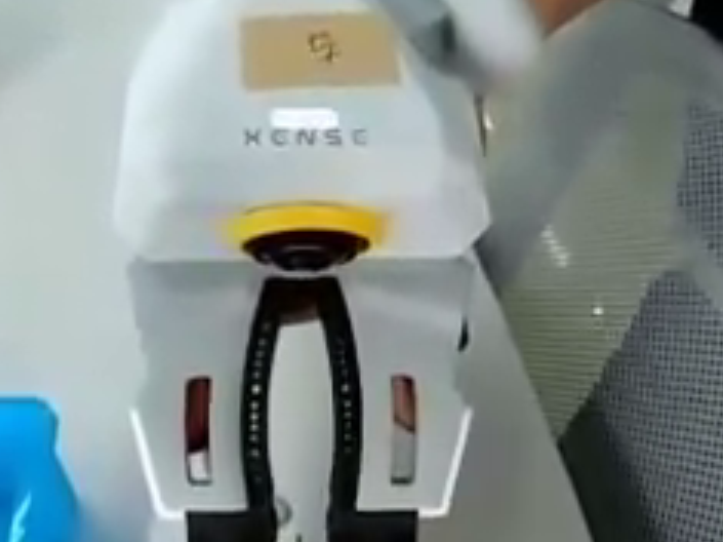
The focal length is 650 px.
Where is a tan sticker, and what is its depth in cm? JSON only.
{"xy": [287, 47], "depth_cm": 9.7}
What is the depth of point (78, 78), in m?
0.595
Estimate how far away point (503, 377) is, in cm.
28.3
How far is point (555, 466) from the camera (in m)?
0.245
